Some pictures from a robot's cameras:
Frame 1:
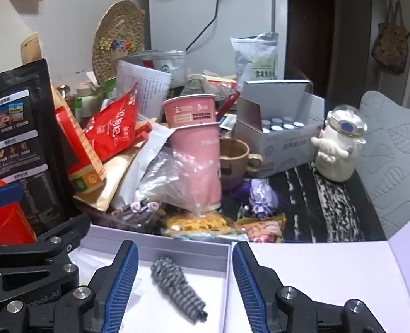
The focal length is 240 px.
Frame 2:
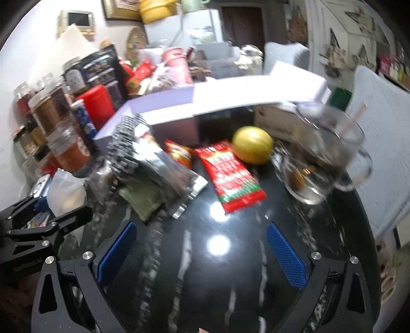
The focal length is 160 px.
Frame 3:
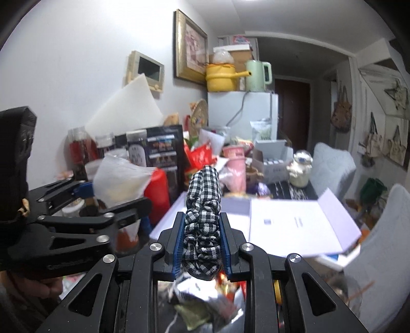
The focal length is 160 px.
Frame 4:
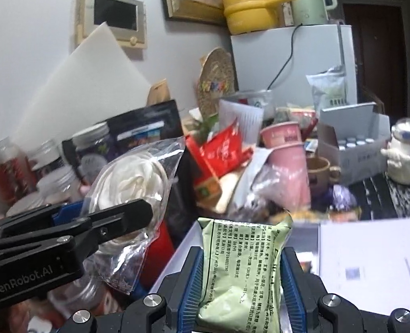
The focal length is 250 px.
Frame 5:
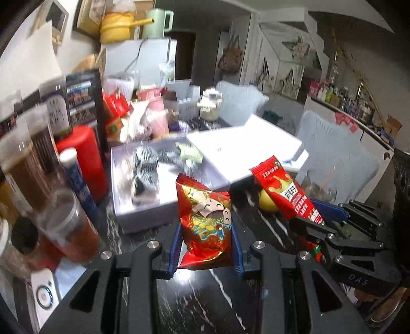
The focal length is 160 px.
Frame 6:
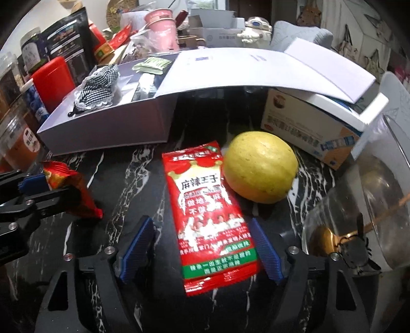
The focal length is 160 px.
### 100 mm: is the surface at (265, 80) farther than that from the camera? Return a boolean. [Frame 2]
True

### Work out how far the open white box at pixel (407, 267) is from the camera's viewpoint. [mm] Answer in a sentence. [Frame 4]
That's 206 mm.

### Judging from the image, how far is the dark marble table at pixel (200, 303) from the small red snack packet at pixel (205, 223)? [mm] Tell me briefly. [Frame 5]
Around 181 mm.

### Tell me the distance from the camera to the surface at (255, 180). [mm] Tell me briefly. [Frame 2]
216 mm, roughly.

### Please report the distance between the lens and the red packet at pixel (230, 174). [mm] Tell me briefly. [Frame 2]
217 mm.

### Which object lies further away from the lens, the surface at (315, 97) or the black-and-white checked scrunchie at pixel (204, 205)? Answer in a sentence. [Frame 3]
The surface at (315, 97) is deeper.

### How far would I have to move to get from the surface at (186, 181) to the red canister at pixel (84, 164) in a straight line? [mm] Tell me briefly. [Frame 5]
Roughly 246 mm in a straight line.

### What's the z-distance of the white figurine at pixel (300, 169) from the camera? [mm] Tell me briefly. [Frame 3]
Looks like 591 mm.

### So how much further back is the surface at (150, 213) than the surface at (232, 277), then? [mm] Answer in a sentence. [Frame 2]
It's 62 mm farther away.

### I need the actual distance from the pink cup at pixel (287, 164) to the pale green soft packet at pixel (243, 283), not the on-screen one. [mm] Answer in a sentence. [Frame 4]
I'd say 375 mm.

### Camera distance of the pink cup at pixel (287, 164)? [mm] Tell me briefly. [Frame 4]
447 mm or so.

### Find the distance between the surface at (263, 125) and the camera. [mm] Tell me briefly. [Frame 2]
Around 276 mm.

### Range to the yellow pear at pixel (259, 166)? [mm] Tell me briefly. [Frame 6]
97 mm from the camera.

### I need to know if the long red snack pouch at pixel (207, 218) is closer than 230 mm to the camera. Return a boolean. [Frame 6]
True

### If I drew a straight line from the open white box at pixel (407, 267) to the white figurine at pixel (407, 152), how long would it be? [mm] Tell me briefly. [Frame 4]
Just about 354 mm.

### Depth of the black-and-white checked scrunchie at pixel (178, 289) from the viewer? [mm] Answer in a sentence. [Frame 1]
The depth is 248 mm.

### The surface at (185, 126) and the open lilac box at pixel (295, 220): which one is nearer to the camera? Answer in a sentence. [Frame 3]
It's the open lilac box at pixel (295, 220).

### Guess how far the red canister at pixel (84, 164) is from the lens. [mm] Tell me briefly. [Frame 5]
Estimated at 232 mm.

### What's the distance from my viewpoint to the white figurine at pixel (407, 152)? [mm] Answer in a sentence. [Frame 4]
The white figurine at pixel (407, 152) sits about 428 mm away.

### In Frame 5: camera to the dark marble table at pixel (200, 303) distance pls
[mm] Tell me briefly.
177 mm.

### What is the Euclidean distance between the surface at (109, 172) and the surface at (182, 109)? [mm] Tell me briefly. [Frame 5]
Best guess: 419 mm.

